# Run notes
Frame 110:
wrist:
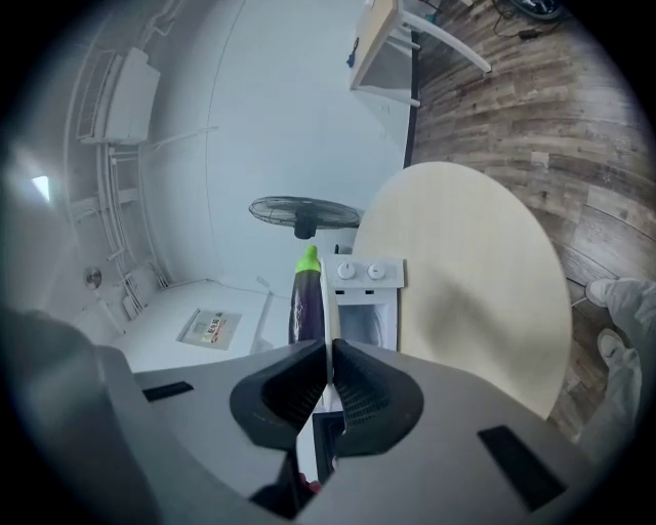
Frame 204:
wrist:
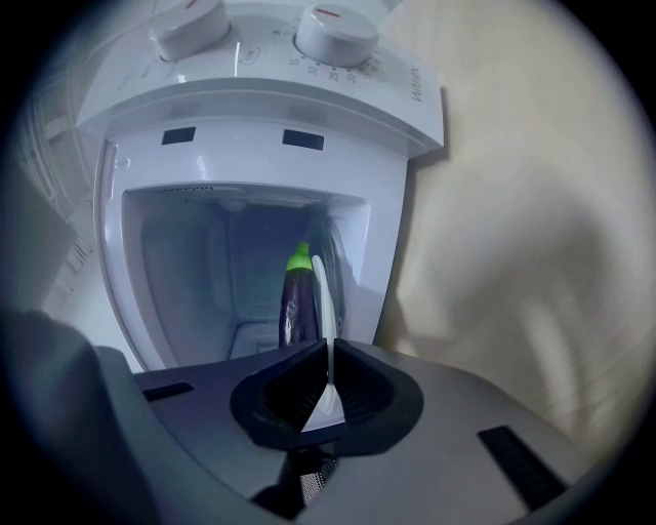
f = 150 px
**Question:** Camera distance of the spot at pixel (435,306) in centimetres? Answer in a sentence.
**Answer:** In camera coordinates, the spot at pixel (435,306) has a depth of 11.4 centimeters.

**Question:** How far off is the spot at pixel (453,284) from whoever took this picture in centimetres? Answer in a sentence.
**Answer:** The spot at pixel (453,284) appears at a camera distance of 9.9 centimeters.

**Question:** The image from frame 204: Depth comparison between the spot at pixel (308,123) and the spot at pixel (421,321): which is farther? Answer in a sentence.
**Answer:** Of the two, the spot at pixel (308,123) and the spot at pixel (421,321), the farther is the spot at pixel (421,321).

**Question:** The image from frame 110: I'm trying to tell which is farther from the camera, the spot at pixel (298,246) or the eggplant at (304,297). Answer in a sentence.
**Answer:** Depth comparison of the spot at pixel (298,246) and the eggplant at (304,297): the farther is the spot at pixel (298,246).

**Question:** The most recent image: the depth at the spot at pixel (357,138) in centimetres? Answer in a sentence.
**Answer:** The estimated depth of the spot at pixel (357,138) from the camera is 8.9 centimeters.

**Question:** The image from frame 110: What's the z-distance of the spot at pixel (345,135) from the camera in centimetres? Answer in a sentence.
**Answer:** The range from the camera to the spot at pixel (345,135) is 123.7 centimeters.

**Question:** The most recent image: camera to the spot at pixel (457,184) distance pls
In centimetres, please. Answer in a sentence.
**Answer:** Relative to the camera, the spot at pixel (457,184) sits at a depth of 9.2 centimeters.

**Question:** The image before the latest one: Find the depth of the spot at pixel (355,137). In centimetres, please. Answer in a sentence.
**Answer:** In camera coordinates, the spot at pixel (355,137) has a depth of 125.4 centimeters.

